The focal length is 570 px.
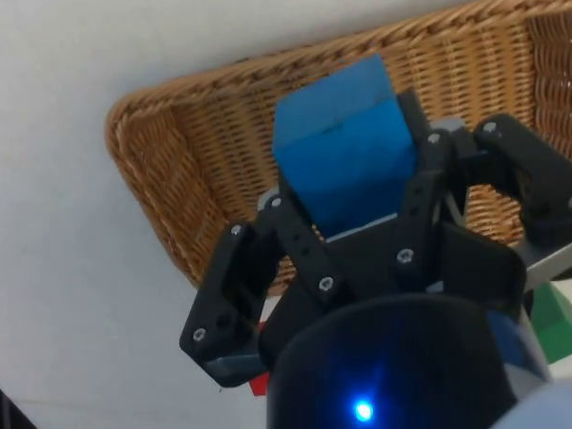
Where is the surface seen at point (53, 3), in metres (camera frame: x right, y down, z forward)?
(-0.144, -0.131, 0.361)

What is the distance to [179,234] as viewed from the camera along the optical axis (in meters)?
0.404

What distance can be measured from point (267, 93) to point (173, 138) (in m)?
0.072

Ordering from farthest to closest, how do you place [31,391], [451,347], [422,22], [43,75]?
[31,391], [43,75], [422,22], [451,347]

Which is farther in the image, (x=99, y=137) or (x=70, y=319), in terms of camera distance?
(x=70, y=319)

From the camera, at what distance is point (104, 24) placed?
36.9 centimetres

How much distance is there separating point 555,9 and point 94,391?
1.839 feet

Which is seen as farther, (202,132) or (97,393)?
(97,393)

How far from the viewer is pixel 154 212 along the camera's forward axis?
0.386 m

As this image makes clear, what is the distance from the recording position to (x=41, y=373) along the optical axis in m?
0.603

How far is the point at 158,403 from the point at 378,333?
0.575 m

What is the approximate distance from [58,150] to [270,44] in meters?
0.178

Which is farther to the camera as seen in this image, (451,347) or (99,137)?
(99,137)

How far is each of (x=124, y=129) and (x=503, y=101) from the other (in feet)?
0.823

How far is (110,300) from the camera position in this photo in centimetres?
53.2

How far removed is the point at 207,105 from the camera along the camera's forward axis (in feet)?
1.276

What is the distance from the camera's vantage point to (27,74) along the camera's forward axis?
391 millimetres

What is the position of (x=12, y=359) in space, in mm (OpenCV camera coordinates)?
(-278, 148, 588)

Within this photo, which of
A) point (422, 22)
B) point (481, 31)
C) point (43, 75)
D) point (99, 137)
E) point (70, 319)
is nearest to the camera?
point (422, 22)

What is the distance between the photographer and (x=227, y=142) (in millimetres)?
408

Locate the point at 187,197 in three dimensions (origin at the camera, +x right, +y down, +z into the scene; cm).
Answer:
(-7.1, -1.2, 41.2)

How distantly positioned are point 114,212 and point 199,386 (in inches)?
9.68

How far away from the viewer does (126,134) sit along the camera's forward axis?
1.128 ft
